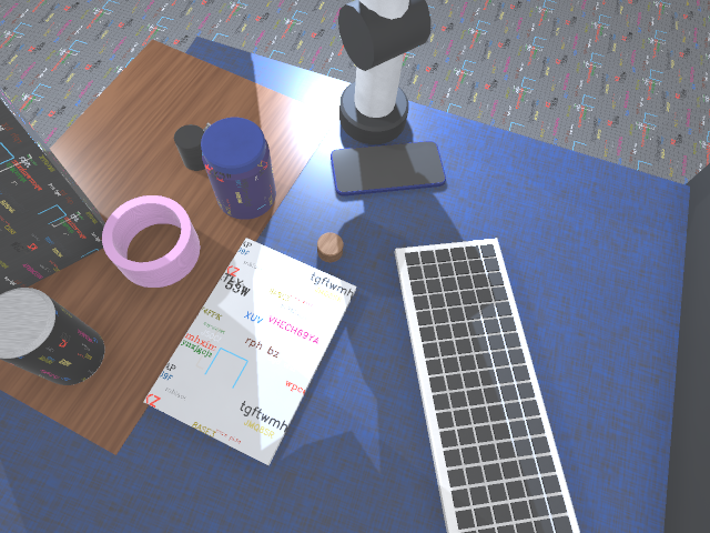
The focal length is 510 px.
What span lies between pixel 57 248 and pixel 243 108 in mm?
306

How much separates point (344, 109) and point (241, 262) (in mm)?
250

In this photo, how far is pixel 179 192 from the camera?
656 millimetres

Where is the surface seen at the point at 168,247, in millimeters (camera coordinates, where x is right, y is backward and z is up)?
(-228, -623, 24)

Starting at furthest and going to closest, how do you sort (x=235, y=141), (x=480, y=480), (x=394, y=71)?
(x=394, y=71) → (x=235, y=141) → (x=480, y=480)

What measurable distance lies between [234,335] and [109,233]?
0.18 m

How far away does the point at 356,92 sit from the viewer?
2.175 ft

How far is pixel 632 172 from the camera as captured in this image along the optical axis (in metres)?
0.71

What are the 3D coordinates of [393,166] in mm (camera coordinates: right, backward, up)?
(51, -682, 134)

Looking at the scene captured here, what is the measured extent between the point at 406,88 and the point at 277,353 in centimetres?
127.0

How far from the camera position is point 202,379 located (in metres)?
0.55

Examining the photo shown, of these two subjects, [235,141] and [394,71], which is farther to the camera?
[394,71]

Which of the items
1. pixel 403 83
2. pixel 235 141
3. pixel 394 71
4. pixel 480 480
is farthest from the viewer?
pixel 403 83

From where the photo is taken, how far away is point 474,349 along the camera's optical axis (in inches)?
22.61

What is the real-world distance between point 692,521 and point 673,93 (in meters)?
1.60

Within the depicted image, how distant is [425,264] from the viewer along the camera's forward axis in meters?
0.62

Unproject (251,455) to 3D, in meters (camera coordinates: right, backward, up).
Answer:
(-0.106, -0.520, -0.192)

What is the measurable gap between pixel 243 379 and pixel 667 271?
53.6cm

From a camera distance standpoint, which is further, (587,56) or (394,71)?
(587,56)

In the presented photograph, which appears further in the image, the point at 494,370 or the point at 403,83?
the point at 403,83

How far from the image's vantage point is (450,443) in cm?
53.0

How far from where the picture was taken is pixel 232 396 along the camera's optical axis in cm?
54.3

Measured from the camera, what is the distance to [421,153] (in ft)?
2.27
